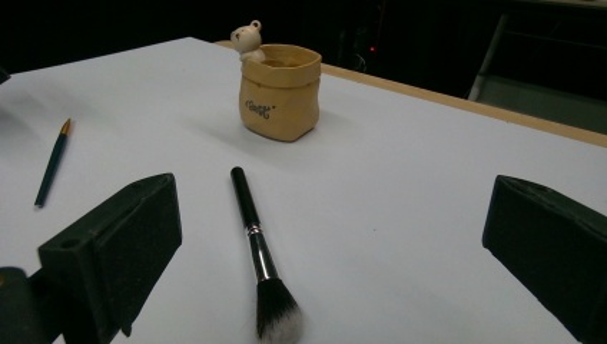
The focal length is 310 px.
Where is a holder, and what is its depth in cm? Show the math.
Pixel: (282, 93)
Edge pixels: (239, 90), (317, 94)
Span in pixels = √((317 − 239)² + (94 − 90)²) = 78 px
Real span ≈ 7.7 cm
Depth = focal length × real span ÷ span in pixels = 310 × 7.7 ÷ 78 = 30.6 cm
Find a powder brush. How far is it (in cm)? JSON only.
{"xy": [261, 251], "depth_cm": 19.0}
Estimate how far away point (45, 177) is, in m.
0.253
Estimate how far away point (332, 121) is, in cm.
35.9
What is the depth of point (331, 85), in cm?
45.3
